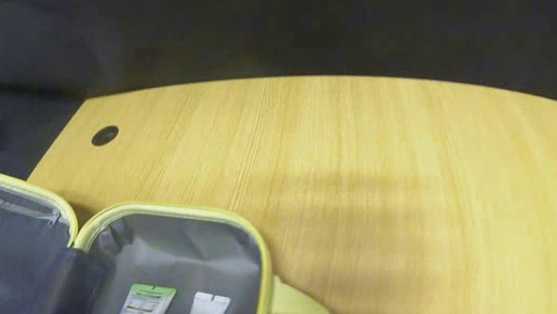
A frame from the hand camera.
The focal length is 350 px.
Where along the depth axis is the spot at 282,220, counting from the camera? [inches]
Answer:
15.7
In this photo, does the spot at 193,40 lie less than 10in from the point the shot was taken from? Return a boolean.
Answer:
false
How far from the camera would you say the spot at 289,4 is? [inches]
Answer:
17.2
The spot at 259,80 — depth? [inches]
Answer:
24.4
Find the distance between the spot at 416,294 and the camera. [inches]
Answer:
12.2
